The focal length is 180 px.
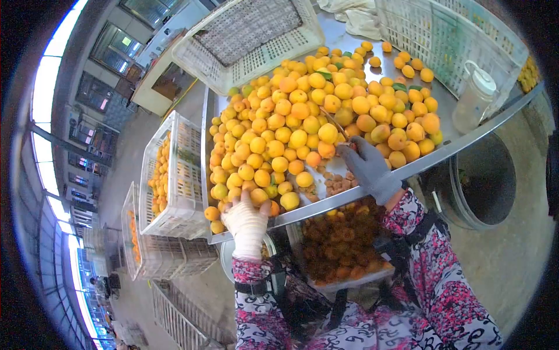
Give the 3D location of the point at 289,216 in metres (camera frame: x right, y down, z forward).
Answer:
(0.001, 0.091, 0.389)

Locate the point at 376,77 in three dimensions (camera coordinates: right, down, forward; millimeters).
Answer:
(280, -317, 460)

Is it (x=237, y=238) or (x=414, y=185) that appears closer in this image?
(x=237, y=238)

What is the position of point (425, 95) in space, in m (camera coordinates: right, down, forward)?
(0.368, -0.217, 0.338)

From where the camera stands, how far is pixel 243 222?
1.148 feet

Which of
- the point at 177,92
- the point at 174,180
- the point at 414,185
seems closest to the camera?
the point at 174,180

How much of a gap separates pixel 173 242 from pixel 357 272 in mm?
834

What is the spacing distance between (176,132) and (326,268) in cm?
76.5

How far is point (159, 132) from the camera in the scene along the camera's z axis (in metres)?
0.719

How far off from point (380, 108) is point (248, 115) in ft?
1.295

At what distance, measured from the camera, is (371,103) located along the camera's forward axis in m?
0.369

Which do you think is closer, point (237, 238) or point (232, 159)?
point (237, 238)

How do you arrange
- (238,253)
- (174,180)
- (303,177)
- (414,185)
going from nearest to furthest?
(238,253) < (303,177) < (174,180) < (414,185)

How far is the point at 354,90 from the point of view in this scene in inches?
15.01

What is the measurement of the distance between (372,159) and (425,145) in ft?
0.624

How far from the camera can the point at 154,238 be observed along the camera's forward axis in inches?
25.54

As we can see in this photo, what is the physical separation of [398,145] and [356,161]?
0.153 meters

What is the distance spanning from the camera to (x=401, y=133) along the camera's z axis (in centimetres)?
32.9

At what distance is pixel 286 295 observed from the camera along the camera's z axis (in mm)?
325

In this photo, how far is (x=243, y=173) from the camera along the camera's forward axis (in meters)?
0.435

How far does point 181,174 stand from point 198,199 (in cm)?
11.5

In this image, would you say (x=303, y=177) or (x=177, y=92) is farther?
(x=177, y=92)

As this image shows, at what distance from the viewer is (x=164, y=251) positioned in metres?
0.647
